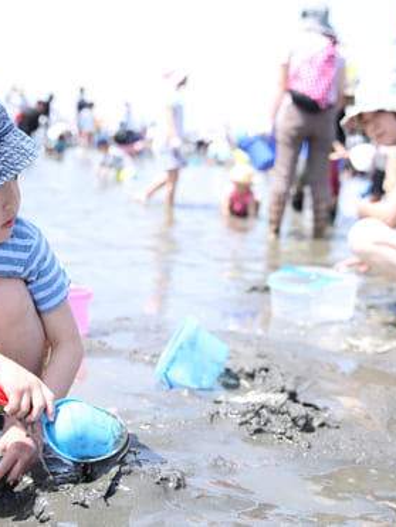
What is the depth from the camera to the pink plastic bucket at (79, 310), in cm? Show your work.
Edge pixels: (88, 286), (81, 335)
Actual size across the view ≈ 20.1 cm
Apparent size = √((88 - 81)² + (335 - 286)²) = 49 px
Focal length ≈ 670 px
Depth = focal length · actual size / apparent size = 670 · 20.1 / 49 = 274.8 cm
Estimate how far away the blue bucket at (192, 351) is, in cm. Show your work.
Edge pixels: (209, 331), (169, 387)
Actual size across the view ≈ 24.4 cm
Apparent size = √((209 - 169)² + (387 - 331)²) = 69 px
Depth = focal length · actual size / apparent size = 670 · 24.4 / 69 = 236.9 cm
